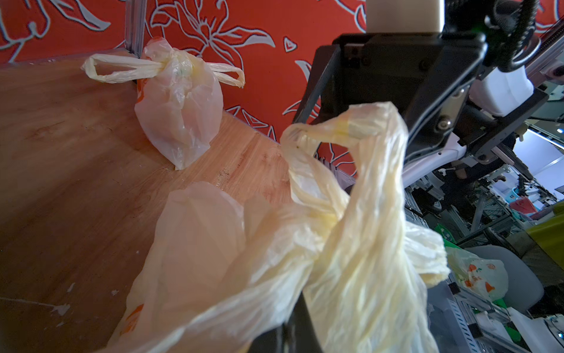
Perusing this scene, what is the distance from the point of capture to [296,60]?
1.994 feet

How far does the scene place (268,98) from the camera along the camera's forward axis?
687 millimetres

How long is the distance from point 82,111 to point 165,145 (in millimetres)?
174

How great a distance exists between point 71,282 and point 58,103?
33.1cm

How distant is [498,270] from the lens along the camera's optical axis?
860 mm

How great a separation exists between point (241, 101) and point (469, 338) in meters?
0.933

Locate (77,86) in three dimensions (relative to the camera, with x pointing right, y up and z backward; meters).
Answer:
(-0.436, 0.180, -0.427)

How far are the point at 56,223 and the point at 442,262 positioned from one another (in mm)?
416

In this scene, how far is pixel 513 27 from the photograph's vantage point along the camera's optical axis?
15.0 centimetres

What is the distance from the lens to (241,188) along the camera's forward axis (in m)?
0.471

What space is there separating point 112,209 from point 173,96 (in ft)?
0.653

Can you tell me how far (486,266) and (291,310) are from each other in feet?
4.099

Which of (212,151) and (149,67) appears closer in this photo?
(149,67)

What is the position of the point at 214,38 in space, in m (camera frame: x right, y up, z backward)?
(-0.209, 0.403, -0.611)

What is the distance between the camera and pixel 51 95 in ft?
1.260

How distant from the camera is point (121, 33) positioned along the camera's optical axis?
59.6 centimetres

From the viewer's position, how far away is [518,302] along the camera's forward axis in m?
0.833

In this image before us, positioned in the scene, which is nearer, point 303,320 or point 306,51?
point 303,320

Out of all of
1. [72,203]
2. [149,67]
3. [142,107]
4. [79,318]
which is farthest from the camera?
[142,107]

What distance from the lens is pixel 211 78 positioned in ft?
1.233

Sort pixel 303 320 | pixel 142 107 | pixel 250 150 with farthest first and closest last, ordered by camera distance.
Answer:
pixel 250 150, pixel 142 107, pixel 303 320

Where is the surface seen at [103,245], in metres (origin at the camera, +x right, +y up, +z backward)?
(-0.245, -0.088, -0.280)
